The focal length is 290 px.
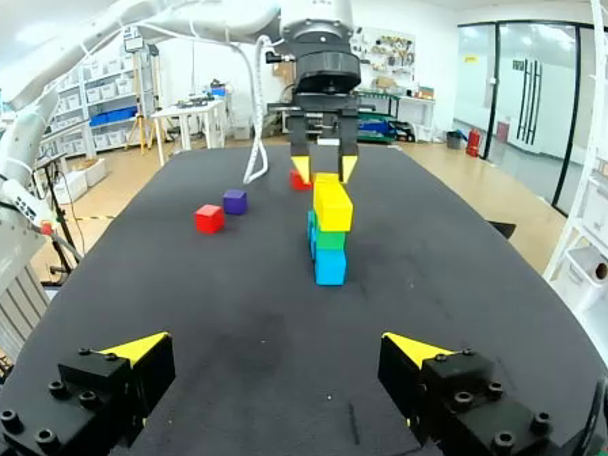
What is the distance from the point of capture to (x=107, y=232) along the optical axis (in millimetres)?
391

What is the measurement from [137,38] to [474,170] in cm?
498.4

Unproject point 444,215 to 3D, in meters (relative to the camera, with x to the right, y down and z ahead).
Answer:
(0.253, -0.025, 0.473)

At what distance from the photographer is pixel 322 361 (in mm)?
227

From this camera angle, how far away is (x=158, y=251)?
35.5 centimetres

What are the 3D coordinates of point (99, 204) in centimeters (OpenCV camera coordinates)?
(-194.7, -24.6, 224.3)

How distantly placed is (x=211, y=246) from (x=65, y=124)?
550.1 centimetres

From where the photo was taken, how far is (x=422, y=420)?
6.4 cm

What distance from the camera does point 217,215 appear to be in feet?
1.31

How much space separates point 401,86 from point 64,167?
5.24 metres

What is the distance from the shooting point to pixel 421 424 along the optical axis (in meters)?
0.06

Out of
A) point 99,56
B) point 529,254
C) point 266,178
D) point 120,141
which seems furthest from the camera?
point 120,141

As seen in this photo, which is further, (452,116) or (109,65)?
(452,116)

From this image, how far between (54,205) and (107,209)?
1147mm

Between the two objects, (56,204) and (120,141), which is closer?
(56,204)

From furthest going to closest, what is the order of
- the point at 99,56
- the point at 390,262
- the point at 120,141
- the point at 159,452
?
1. the point at 120,141
2. the point at 99,56
3. the point at 390,262
4. the point at 159,452

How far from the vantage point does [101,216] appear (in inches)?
80.26

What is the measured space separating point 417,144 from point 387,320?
4620 millimetres

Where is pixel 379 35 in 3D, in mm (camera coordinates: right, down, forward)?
(1255, -3094, 3759)

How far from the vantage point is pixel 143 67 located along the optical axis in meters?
3.32

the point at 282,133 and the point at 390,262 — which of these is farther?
the point at 282,133

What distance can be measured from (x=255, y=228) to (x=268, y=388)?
0.827 feet

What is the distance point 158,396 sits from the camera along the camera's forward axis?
0.263 ft
